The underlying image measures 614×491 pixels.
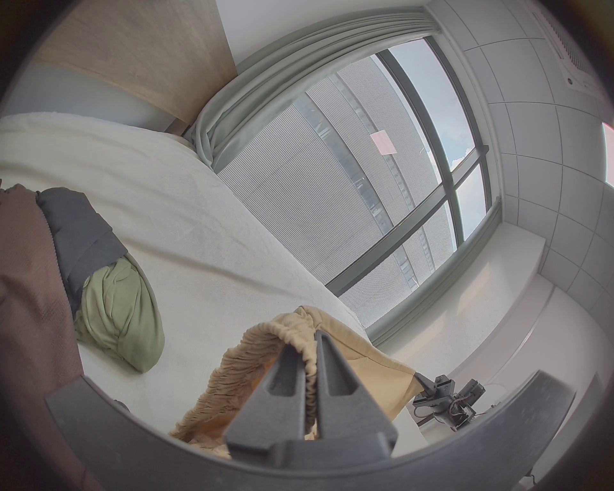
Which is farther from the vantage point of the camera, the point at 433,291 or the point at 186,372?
the point at 433,291

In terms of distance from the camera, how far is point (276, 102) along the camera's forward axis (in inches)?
28.53

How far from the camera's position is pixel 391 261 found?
1.406 meters

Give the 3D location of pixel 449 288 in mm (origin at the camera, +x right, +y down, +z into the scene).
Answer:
(1786, 532, 1647)

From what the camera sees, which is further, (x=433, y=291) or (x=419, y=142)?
(x=433, y=291)

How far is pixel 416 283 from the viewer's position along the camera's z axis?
1.649 meters

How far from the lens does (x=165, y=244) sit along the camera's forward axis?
261mm

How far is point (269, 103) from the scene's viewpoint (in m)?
0.717

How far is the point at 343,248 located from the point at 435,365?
1.655 meters

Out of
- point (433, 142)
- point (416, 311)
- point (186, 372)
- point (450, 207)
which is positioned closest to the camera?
point (186, 372)

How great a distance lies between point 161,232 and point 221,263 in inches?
6.30

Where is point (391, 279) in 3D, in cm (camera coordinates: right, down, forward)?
(83.1, 32.9, 149.4)

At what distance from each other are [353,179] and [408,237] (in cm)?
72.6

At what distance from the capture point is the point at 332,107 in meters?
0.923

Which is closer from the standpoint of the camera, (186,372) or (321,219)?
(186,372)

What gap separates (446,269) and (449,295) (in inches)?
16.60

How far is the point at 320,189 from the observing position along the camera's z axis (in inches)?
45.31

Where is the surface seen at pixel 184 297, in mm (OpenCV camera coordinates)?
(-207, 88, 235)

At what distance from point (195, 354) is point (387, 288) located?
1.673 metres

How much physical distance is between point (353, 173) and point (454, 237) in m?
1.583

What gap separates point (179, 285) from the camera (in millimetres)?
241

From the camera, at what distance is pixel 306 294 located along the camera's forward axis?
31.00 inches

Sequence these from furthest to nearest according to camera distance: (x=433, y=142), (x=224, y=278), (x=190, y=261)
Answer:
(x=433, y=142) → (x=224, y=278) → (x=190, y=261)
